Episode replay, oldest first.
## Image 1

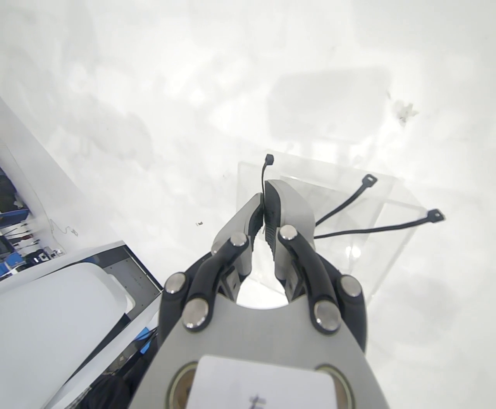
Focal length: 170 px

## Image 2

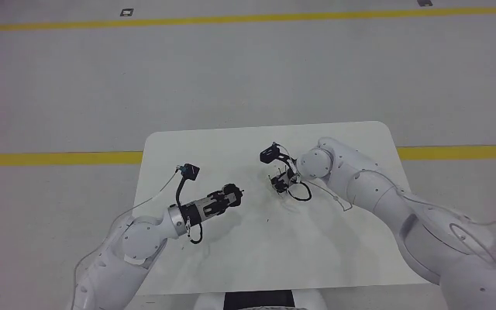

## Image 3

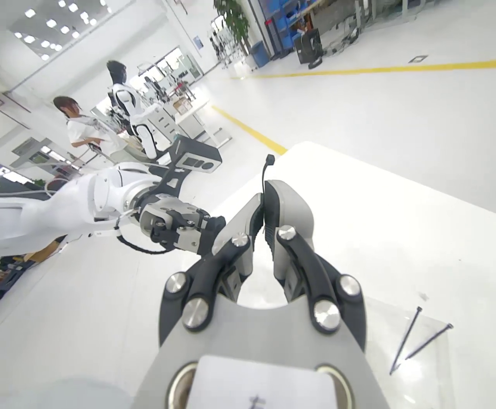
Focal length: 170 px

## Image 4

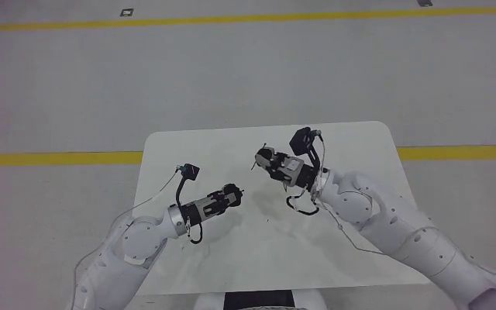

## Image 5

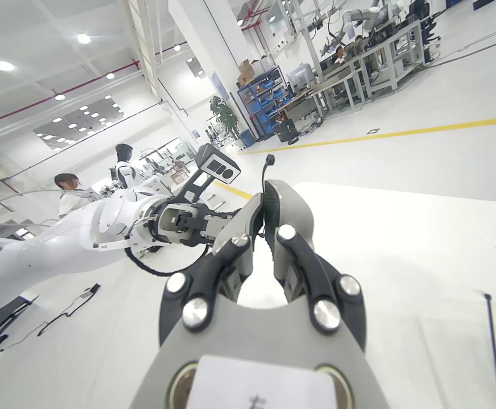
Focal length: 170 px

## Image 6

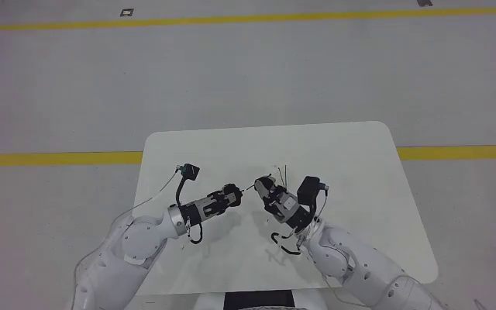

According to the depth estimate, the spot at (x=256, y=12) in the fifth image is 550.9 cm from the camera.
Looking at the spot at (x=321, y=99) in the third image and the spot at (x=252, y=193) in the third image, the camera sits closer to the spot at (x=252, y=193) in the third image.
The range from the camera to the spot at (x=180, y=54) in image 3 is 521.9 cm.
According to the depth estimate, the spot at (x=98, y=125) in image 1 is 22.3 cm from the camera.
